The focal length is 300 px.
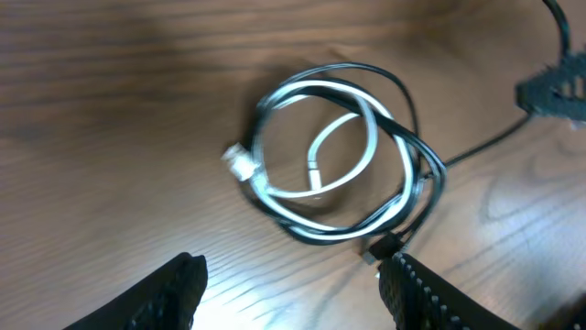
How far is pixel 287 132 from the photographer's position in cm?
25.3

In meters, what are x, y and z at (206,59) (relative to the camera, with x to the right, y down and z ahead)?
(-0.070, -0.084, 0.233)

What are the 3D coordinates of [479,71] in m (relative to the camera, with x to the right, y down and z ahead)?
(0.217, -0.111, 0.348)

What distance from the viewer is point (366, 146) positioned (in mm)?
280

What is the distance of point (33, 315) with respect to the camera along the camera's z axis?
181 mm

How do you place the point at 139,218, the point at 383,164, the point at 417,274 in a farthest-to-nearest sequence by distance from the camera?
the point at 383,164 > the point at 139,218 > the point at 417,274

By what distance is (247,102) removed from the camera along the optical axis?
0.796 ft

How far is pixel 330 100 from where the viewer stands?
0.858 ft

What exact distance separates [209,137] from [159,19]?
3.79 inches

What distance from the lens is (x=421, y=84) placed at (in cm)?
31.3

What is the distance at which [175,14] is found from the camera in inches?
8.96

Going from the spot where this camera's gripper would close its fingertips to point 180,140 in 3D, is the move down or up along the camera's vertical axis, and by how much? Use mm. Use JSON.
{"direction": "up", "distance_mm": 52}

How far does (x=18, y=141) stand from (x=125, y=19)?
108 millimetres

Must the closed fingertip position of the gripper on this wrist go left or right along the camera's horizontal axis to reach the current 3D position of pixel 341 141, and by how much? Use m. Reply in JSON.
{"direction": "right", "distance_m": 0.043}

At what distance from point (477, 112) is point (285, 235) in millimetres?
267

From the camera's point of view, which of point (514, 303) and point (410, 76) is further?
point (514, 303)

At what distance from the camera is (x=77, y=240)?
0.192m

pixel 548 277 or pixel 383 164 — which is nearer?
pixel 383 164

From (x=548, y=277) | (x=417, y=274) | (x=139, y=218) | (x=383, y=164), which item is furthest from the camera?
(x=548, y=277)

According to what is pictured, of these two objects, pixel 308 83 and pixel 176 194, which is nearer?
pixel 176 194

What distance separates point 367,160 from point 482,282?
198 millimetres

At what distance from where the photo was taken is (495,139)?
0.349 m

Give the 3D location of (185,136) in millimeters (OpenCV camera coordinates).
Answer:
(-82, -22, 222)

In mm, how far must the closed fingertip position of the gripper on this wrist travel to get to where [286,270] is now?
156

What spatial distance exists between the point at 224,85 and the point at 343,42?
0.124 m

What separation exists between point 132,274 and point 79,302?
33 millimetres

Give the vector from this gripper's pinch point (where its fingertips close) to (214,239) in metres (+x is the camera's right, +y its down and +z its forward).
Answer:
(-0.060, 0.022, 0.128)
